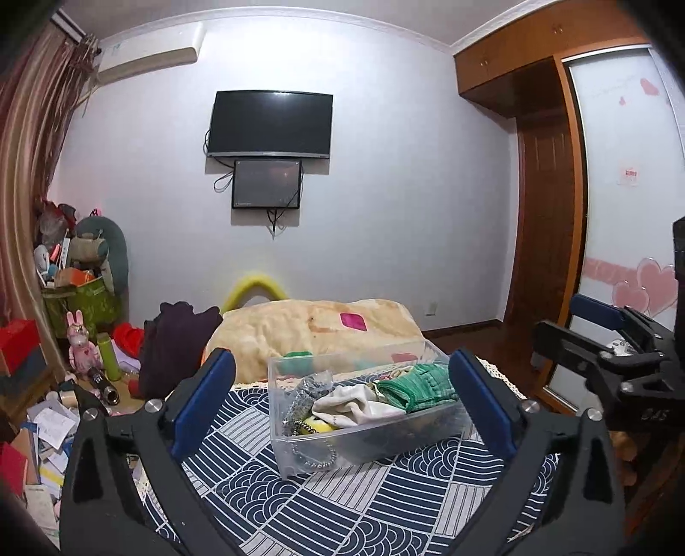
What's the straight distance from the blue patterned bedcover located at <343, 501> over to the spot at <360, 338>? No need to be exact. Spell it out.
Fifty-nine centimetres
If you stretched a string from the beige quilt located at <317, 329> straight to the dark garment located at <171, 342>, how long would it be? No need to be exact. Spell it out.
Forty-five centimetres
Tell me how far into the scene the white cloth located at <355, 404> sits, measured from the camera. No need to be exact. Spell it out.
Twenty-six centimetres
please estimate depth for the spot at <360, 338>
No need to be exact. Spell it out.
Seventy-nine centimetres
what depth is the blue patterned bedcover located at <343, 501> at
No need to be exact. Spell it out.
Twenty centimetres
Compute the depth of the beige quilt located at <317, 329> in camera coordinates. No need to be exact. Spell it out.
Seventy-nine centimetres
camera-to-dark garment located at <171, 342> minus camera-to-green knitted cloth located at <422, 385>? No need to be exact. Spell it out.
Thirty-seven centimetres
